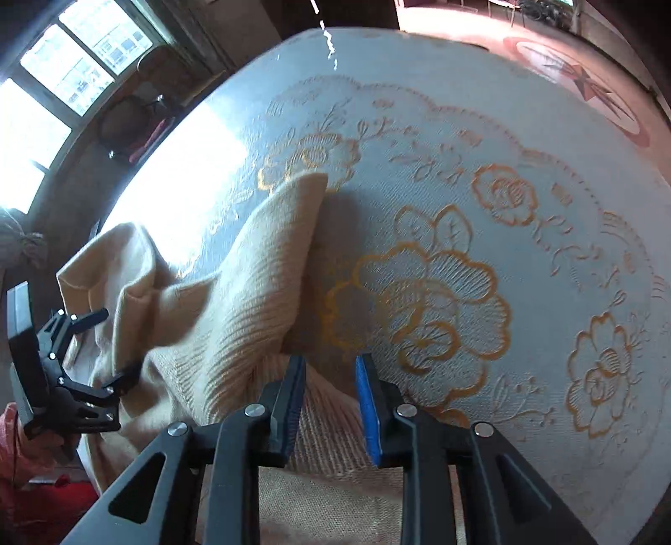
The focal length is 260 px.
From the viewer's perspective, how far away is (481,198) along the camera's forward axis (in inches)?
6.38

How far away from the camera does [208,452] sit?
0.064 metres

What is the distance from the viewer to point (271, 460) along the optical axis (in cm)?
6.4

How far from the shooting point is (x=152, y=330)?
0.610 feet

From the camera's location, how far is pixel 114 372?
170 mm

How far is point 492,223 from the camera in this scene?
0.505 ft

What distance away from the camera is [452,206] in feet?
0.545

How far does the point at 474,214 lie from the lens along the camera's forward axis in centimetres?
16.0

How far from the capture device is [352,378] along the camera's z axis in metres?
0.154
